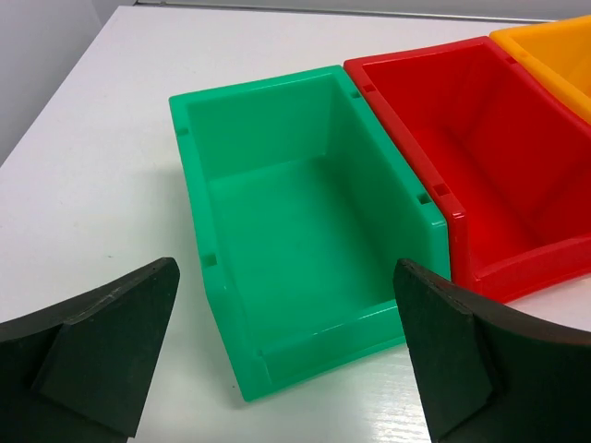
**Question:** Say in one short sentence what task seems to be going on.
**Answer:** The gripper seems to be positioned over a green bin, perhaps to sort or place items into colored bins.

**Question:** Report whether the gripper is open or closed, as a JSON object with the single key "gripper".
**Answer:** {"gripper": "open"}

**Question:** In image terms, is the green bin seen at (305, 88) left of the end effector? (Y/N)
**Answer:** N

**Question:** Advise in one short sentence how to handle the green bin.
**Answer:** Pinch one of its rim walls and lift gently, keeping clear of the red bin beside it.

